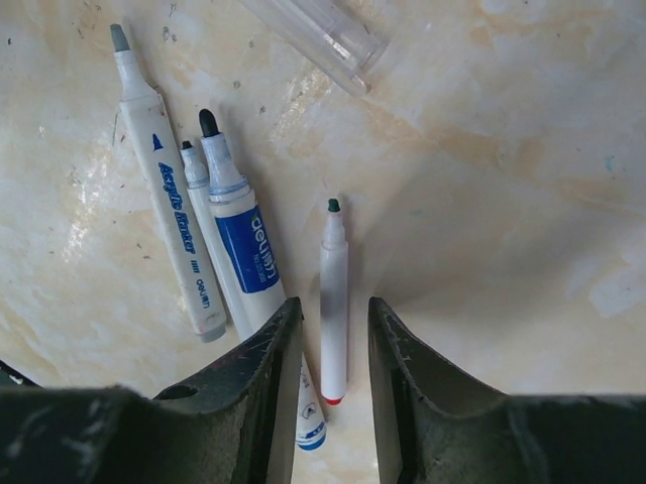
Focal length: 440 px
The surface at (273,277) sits 14.9 cm from the camera.
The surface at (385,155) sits 12.6 cm from the camera.
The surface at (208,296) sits 16.5 cm from the camera.
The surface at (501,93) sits 10.8 cm from the camera.
